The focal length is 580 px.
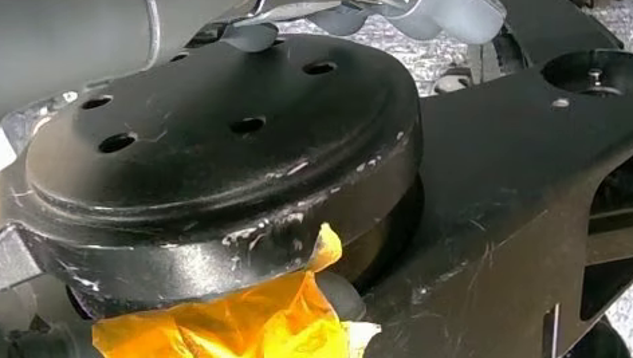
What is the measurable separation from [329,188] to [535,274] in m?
0.101

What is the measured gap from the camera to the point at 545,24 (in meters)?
0.326

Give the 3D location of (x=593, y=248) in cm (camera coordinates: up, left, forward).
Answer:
(-2.7, -10.9, 22.2)

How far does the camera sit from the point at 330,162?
14.0cm

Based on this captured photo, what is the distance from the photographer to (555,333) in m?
0.228

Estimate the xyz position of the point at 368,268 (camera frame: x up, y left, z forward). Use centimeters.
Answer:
(-2.5, -1.4, 16.0)

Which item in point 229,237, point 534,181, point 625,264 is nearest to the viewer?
point 229,237

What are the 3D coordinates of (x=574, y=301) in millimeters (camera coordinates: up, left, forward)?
(-49, -104, 227)

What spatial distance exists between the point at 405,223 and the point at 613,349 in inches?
10.62

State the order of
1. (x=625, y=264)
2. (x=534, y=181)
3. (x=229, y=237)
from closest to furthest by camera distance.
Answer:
(x=229, y=237) < (x=534, y=181) < (x=625, y=264)

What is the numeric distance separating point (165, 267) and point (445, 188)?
0.098 m

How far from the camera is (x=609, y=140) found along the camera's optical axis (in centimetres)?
20.8

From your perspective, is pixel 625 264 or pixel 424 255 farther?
pixel 625 264

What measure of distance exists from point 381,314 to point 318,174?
4.7 cm

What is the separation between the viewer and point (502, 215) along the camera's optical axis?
179mm

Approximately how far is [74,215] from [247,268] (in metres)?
0.044

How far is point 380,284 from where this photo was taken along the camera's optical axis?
0.159 metres

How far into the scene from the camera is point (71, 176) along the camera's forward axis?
148 millimetres

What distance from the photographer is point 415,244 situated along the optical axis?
0.554 feet

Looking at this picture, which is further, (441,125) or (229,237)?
(441,125)

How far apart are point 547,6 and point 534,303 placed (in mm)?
220

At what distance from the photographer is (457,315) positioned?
17.8 cm

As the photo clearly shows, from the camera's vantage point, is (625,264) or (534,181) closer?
(534,181)
